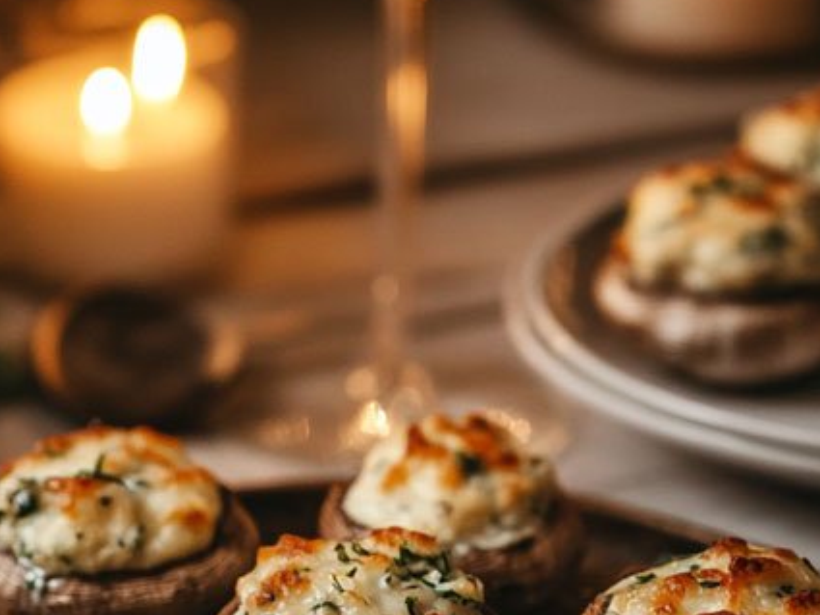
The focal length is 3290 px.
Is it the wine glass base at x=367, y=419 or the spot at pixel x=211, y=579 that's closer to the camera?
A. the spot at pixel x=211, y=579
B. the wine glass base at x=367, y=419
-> A
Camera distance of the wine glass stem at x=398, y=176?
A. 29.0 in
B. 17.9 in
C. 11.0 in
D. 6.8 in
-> A
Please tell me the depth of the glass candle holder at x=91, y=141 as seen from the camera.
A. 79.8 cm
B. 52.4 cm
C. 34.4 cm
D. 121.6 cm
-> A
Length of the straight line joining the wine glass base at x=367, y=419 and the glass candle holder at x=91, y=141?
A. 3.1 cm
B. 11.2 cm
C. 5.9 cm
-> B
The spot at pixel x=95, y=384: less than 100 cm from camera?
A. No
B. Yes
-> B
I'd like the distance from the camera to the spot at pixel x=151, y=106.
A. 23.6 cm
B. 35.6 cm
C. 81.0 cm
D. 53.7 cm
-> C
